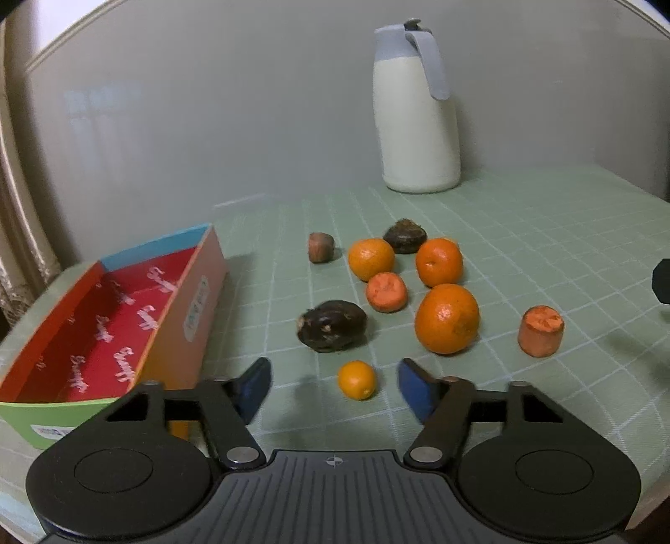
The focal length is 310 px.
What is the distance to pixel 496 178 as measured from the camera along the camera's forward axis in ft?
1.545

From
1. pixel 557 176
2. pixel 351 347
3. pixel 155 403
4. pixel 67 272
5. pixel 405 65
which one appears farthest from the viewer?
pixel 67 272

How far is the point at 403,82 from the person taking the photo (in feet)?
1.133

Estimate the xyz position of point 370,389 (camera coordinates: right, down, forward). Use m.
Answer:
(0.021, 0.057, 0.172)

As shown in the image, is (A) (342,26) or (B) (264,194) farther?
(B) (264,194)

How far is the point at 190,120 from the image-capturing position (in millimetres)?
457

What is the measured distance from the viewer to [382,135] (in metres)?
0.419

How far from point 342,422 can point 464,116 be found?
1.832 feet

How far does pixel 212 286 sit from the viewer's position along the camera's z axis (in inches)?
11.27

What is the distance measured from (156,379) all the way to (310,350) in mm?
113

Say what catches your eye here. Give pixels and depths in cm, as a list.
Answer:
- small kumquat [357, 380]: 17.0 cm

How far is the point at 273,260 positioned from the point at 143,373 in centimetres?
22.9

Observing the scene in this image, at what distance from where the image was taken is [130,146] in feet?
1.524

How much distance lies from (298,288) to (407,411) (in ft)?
0.549

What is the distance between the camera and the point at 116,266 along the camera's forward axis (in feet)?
1.029

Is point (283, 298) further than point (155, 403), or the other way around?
point (283, 298)

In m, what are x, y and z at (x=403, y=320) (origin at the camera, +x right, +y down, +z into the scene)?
(0.052, 0.024, 0.233)

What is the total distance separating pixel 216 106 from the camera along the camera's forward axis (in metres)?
0.451
